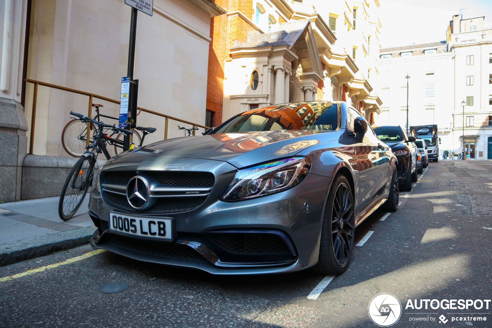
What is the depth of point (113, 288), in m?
2.37
